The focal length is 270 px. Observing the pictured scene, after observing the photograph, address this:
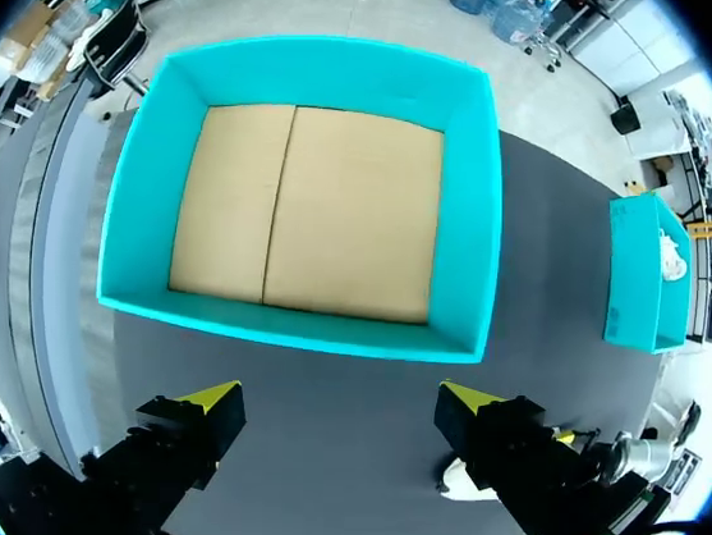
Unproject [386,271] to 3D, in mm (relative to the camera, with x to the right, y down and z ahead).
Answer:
(38, 5, 335)

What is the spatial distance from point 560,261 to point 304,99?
46.8cm

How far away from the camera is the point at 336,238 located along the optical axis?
1.085 ft

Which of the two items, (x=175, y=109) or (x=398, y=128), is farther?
(x=398, y=128)

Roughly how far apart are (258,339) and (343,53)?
0.291m

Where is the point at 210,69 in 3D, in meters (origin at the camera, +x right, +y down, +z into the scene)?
(-0.174, -0.251, 0.232)

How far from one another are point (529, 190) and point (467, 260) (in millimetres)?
238

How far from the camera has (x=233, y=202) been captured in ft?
1.052

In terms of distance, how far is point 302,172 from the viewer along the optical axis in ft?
1.081

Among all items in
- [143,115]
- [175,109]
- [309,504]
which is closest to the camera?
[143,115]

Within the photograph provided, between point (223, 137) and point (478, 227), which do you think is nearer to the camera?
point (478, 227)

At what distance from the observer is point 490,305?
0.670 feet

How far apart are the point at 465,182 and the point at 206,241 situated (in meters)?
0.324

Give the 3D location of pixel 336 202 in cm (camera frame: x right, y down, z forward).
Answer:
(-2.3, -8.1, 33.2)

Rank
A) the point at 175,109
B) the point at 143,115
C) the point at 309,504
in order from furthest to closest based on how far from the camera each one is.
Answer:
1. the point at 309,504
2. the point at 175,109
3. the point at 143,115

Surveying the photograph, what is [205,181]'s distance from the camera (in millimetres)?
318

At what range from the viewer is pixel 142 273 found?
24.9cm

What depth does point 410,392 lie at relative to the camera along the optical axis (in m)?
0.337

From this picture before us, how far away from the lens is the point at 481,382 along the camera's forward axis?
13.59 inches

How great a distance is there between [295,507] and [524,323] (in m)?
0.488

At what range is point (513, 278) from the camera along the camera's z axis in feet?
1.157

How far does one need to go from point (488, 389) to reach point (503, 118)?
147.7 centimetres
